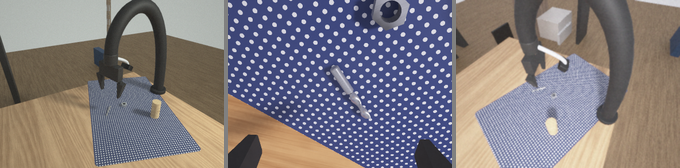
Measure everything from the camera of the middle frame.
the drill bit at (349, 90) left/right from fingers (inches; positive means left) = -0.3
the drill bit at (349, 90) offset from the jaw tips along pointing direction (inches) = 3.2
